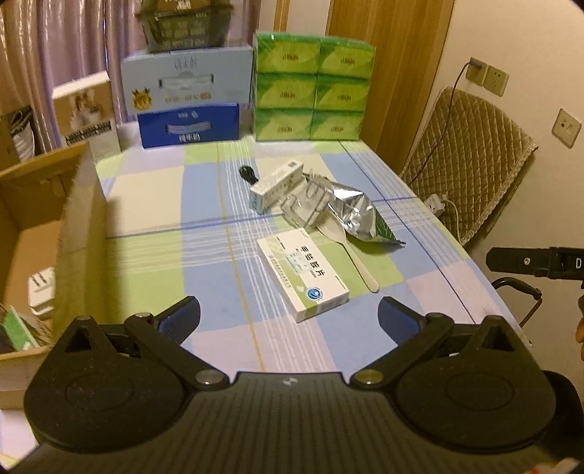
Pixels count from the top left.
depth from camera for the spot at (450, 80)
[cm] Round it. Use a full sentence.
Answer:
The distance between the lens and the spot at (450, 80) is 78 centimetres.
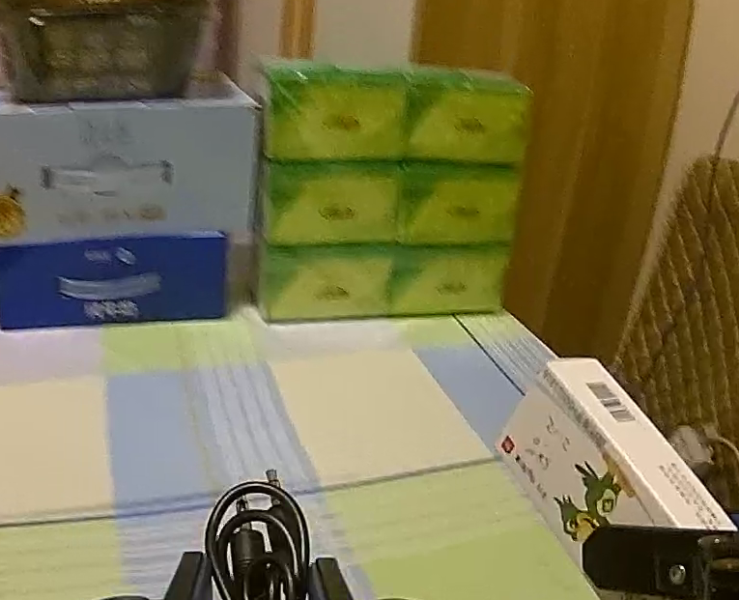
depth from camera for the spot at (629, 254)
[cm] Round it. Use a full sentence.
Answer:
The distance between the lens and the spot at (629, 254) is 120 centimetres.
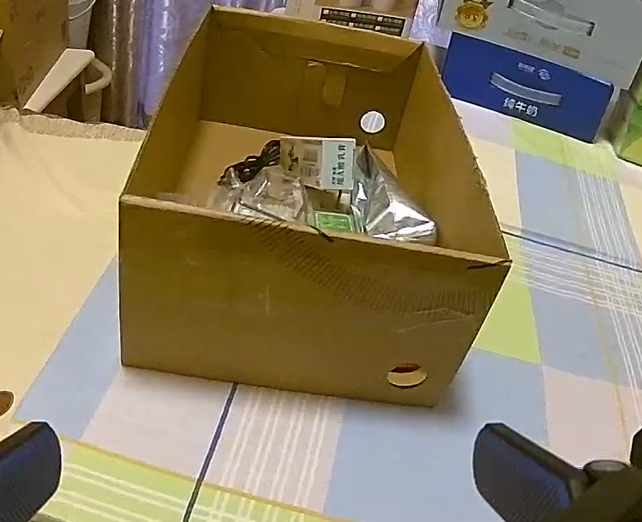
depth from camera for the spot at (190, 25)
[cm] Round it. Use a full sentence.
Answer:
The distance between the lens and the spot at (190, 25) is 179 centimetres.
